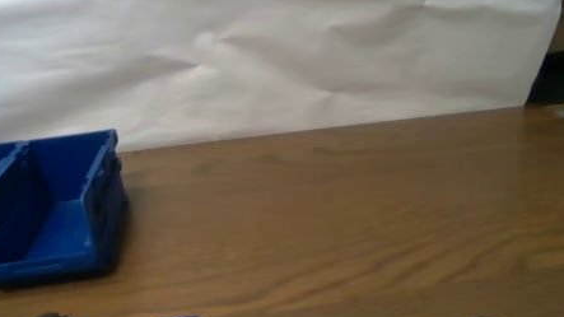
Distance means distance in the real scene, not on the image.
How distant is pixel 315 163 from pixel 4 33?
1.350 feet

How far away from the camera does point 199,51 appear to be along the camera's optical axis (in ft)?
1.82

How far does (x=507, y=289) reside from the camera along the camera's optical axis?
1.076 ft

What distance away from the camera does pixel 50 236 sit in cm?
41.6

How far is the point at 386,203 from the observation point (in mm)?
452

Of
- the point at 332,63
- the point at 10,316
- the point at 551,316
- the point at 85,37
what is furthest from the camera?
the point at 332,63

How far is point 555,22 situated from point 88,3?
64.1 centimetres

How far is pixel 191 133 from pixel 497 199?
402mm

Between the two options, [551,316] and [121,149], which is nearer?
[551,316]

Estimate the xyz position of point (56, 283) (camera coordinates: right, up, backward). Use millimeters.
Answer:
(-201, -111, -357)

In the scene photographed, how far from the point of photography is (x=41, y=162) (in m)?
0.45

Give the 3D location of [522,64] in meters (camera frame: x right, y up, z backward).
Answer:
(0.363, 0.141, -0.650)

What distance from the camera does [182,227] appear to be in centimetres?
42.7

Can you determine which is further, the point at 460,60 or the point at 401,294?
the point at 460,60

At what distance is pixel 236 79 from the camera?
0.58 m

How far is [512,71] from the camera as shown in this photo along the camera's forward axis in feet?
2.15

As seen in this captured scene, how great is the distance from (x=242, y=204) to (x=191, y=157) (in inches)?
5.97

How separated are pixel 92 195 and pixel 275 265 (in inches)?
6.73

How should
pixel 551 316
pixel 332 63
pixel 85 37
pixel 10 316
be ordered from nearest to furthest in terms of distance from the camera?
pixel 551 316 < pixel 10 316 < pixel 85 37 < pixel 332 63

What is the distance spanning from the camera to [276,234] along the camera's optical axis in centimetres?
40.8

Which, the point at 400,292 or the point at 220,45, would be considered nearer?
the point at 400,292

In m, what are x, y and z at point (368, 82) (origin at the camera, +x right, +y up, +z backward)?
(0.125, 0.110, -0.619)

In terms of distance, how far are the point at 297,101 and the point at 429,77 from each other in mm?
201
